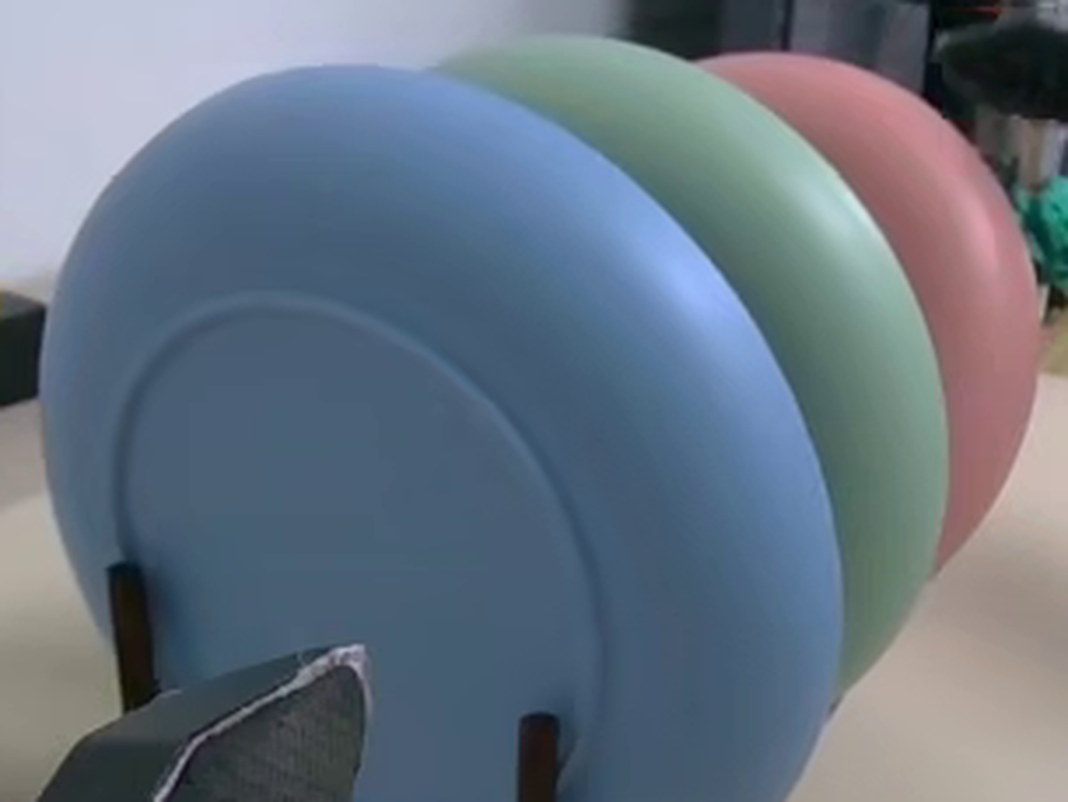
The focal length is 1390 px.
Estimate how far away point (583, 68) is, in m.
0.288
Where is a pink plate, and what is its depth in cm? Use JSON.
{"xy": [915, 173], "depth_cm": 35.7}
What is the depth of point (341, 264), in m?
0.238
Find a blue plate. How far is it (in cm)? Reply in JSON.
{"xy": [404, 390], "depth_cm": 24.3}
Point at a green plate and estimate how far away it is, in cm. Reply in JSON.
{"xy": [744, 183], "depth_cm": 28.2}
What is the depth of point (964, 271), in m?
0.355
